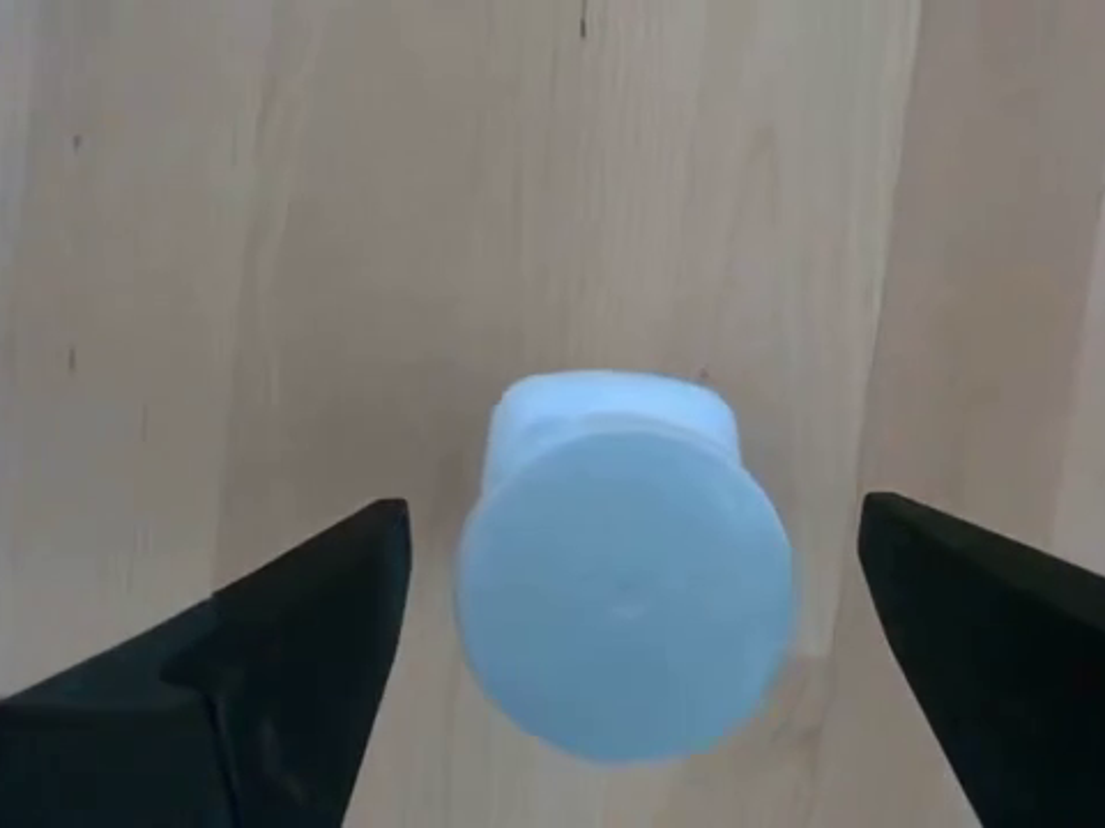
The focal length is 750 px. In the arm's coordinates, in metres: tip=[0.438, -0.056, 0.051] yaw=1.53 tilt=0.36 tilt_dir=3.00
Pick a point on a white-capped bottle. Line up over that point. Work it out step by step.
White-capped bottle: at (622, 592)
Going straight down, the gripper lands at: (650, 539)
Error right in the image ≈ -0.006 m
Error up in the image ≈ -0.001 m
Image right, in the arm's axes = (cos(yaw), sin(yaw)) = (cos(1.53), sin(1.53)) = (0.041, 0.999)
Image up, in the arm's axes = (-sin(yaw), cos(yaw)) = (-0.999, 0.041)
Move = error right × image right + error up × image up = -0.006 × (0.041, 0.999) + (-0.001) × (-0.999, 0.041) = (0.001, -0.006) m
New position = tip + move = (0.438, -0.056) + (0.001, -0.006) = (0.439, -0.062) m
Distance to move = √(0.001² + (-0.006)²) = 0.006 m
Lined up before the move (within 0.02 m)? 0.006 < 0.02, so yes
